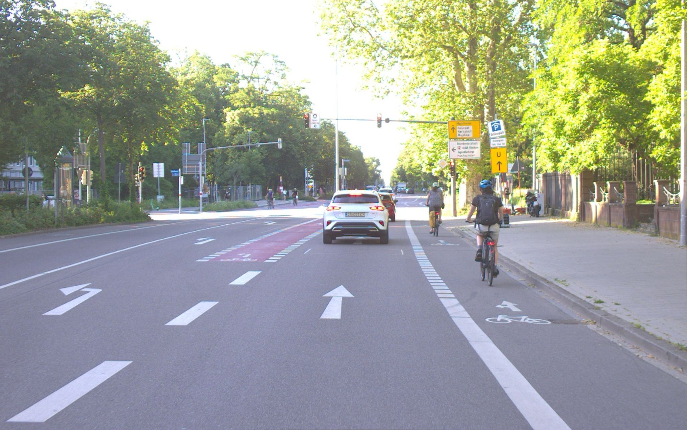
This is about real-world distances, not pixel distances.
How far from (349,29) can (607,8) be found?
2205cm

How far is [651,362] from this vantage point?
11665mm

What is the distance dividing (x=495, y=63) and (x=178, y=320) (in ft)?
182

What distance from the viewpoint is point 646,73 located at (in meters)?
39.8

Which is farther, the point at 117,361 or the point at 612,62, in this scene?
the point at 612,62

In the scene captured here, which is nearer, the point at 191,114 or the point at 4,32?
the point at 4,32

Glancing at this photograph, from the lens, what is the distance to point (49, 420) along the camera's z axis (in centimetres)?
823

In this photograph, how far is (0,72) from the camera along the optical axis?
4152cm

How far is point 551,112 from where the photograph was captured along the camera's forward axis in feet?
172

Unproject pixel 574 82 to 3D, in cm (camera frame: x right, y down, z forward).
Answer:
(803, -436, 4219)

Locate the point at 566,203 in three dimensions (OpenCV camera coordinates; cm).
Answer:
(1034, -32, 5630)

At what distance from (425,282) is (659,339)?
8633mm

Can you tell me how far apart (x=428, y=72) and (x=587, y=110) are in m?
34.5

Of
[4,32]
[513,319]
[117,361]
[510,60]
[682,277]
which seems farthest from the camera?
[510,60]

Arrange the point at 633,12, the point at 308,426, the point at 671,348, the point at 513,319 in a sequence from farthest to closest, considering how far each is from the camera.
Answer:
the point at 633,12
the point at 513,319
the point at 671,348
the point at 308,426

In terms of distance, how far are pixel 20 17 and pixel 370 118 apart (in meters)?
29.3

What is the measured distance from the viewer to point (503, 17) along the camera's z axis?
66.6 m

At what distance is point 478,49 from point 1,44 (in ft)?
122

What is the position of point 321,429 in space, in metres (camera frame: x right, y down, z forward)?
(-0.13, 1.43, 8.07)

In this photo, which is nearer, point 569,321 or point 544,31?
point 569,321

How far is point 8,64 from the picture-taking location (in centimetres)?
4125

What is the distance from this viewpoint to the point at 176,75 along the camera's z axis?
6048 centimetres

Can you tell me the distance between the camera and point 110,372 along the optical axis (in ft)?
34.0
